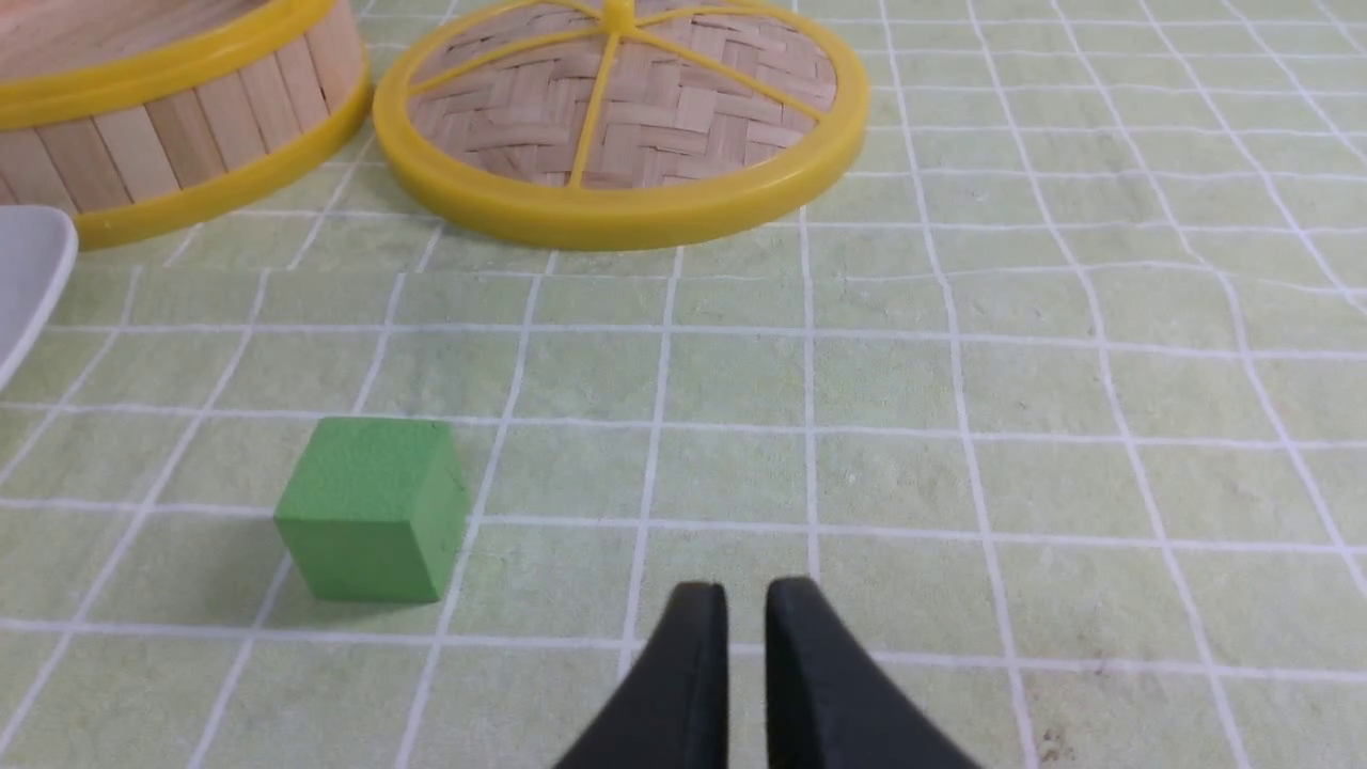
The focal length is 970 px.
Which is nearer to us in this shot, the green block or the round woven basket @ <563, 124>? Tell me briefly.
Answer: The green block is closest.
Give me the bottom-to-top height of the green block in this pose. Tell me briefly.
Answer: Its top is 3.5cm up.
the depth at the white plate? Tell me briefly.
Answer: 34.2cm or so.
